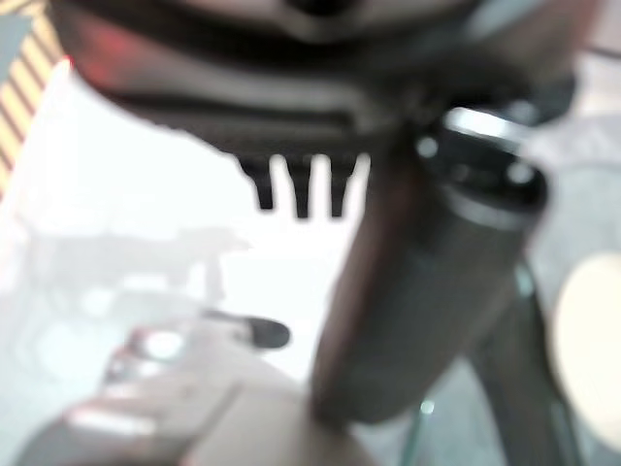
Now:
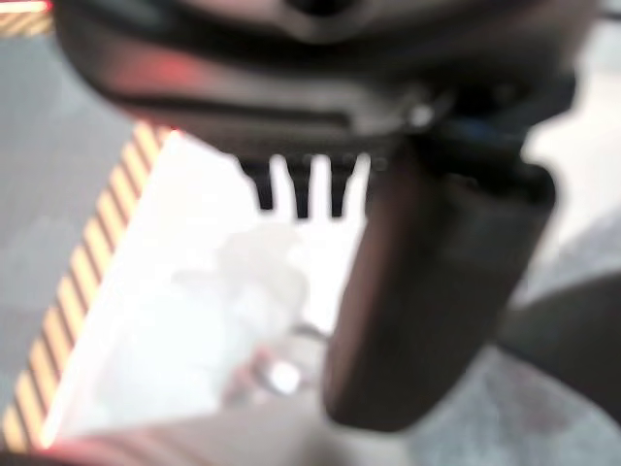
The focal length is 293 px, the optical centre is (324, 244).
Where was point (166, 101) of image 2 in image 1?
on the gripper
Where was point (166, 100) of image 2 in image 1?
on the gripper
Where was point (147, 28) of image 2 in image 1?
on the gripper
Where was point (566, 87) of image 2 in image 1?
on the gripper
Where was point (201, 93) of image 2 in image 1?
on the gripper
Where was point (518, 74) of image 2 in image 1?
on the gripper
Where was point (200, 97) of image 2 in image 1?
on the gripper
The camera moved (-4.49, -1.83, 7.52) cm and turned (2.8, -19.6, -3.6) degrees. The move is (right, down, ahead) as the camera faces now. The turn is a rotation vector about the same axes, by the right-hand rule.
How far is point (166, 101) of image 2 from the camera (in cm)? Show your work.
Same point in image 1: it moves with the camera, so can't triangulate
Depth by eye ~ 4.8 cm
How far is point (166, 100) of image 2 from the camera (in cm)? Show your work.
Same point in image 1: it moves with the camera, so can't triangulate
Depth by eye ~ 4.8 cm
